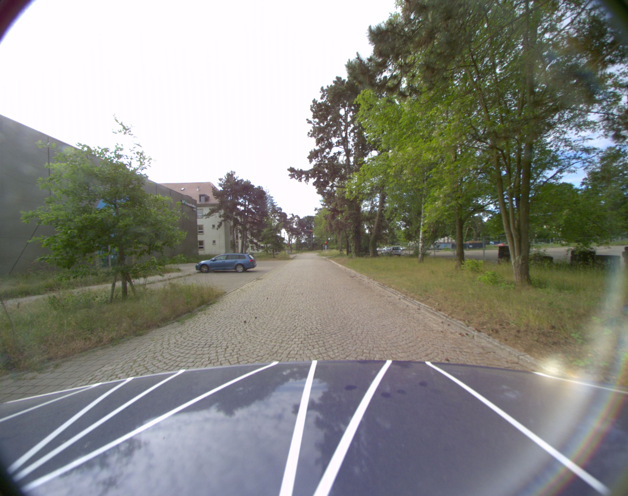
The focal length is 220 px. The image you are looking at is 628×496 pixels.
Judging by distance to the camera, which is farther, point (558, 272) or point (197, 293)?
point (558, 272)

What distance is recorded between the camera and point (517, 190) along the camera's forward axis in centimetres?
650

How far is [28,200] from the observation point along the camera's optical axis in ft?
47.3

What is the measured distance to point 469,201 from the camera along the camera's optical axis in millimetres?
9044

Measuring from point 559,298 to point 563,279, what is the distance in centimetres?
311

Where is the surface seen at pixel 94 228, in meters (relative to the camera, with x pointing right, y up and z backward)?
(-5.48, 0.54, -5.48)

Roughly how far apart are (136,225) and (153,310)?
2485 mm

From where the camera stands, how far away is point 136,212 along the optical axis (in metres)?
7.05

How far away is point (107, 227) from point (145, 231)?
1.04m

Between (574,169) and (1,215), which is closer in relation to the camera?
(574,169)

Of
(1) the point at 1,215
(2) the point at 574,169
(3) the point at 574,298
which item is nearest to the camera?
(3) the point at 574,298

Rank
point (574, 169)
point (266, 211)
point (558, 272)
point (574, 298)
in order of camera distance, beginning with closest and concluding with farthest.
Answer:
1. point (574, 298)
2. point (574, 169)
3. point (558, 272)
4. point (266, 211)

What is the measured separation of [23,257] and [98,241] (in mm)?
15170

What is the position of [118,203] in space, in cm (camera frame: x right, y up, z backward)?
(-558, 134, -626)

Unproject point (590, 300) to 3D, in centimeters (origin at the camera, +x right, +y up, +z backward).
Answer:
(592, -109, -475)

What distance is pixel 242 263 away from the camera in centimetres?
1690

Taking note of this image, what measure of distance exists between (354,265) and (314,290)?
838cm

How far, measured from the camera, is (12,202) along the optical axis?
538 inches

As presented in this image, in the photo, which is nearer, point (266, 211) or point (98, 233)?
point (98, 233)

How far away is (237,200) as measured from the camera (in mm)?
48730

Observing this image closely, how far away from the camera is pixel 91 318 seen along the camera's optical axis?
4.77m

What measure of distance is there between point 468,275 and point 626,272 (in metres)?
3.80

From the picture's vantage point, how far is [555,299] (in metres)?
5.04
